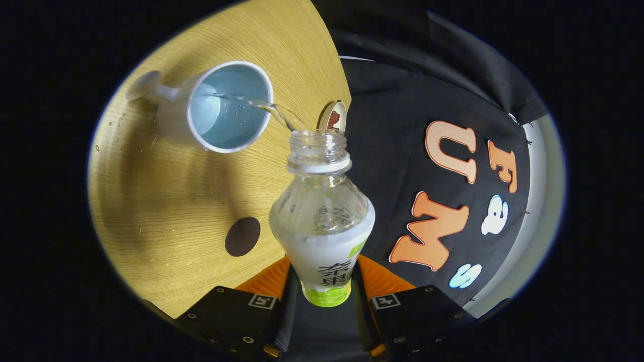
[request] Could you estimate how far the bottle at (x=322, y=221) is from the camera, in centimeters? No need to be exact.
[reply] Somewhere near 8 centimeters.
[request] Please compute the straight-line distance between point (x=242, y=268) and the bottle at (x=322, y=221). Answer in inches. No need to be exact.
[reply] Around 15 inches, point to point.
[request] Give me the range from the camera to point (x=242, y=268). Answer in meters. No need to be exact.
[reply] That's 0.31 meters.
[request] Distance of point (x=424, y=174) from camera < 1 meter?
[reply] yes
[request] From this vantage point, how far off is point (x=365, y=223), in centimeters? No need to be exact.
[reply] Point (x=365, y=223) sits about 8 centimeters away.
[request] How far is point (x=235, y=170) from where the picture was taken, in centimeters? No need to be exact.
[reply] 25 centimeters, roughly.
